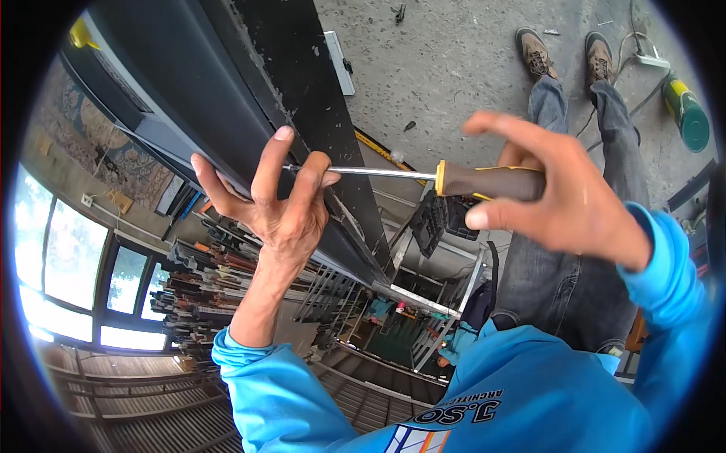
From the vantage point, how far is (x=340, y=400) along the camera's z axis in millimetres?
3556

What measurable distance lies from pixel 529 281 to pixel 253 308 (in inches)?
17.00

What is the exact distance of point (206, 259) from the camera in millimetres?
1921

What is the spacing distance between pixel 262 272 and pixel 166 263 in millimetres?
2561

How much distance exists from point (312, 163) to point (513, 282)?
38.4cm

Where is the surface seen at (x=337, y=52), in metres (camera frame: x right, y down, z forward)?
(-0.145, -0.750, 0.807)

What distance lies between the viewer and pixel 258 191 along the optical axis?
0.461ft

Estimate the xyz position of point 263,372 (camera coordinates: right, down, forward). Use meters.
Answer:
(-0.139, 0.196, 0.233)

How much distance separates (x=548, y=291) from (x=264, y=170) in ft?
1.40

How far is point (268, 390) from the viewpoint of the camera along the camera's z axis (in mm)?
209

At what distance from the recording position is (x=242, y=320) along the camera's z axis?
25.3cm

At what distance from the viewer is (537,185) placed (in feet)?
0.41

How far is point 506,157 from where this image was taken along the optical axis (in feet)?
0.51

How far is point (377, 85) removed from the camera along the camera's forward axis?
971 millimetres

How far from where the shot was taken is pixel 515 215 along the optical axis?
12.6cm

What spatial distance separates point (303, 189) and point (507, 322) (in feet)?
1.26

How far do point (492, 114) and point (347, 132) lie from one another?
0.557 ft

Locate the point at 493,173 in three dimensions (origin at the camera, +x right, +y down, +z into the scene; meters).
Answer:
(0.084, -0.034, 0.141)
